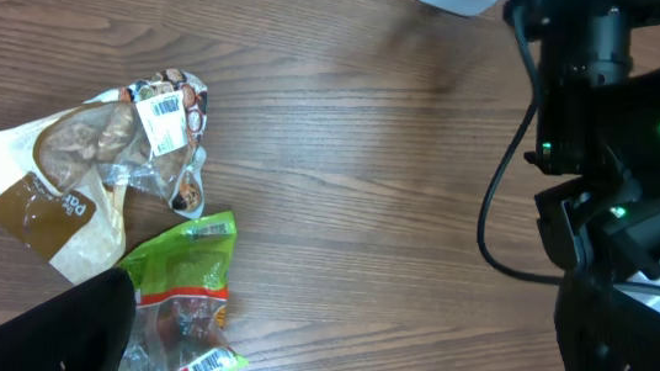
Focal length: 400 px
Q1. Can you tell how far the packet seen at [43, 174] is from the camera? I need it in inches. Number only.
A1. 13.2

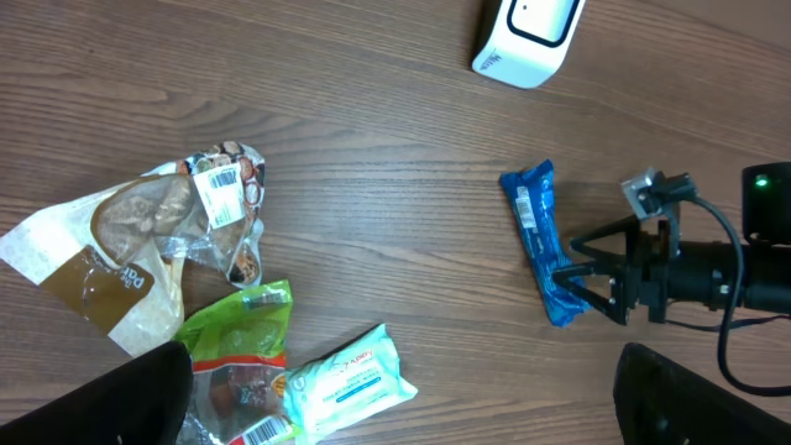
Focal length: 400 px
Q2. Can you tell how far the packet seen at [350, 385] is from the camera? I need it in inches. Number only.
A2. 15.9

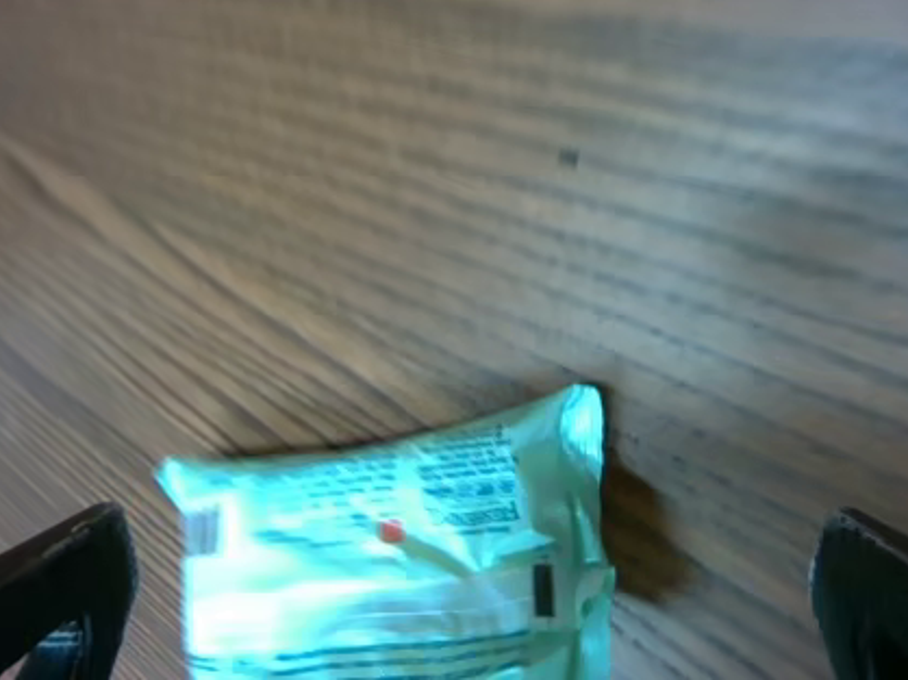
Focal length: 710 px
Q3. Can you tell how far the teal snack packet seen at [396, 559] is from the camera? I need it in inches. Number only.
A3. 6.2

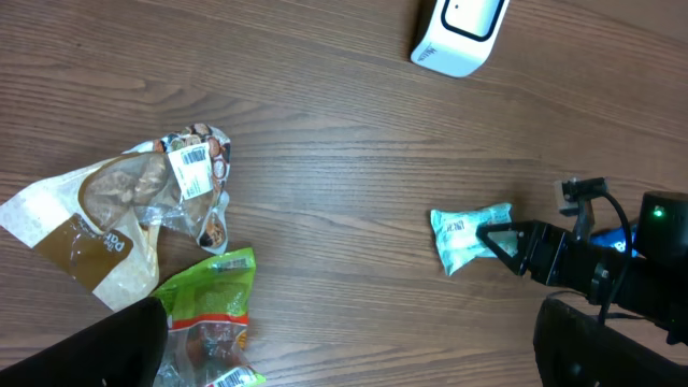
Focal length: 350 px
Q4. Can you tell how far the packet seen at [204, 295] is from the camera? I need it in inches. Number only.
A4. 14.6

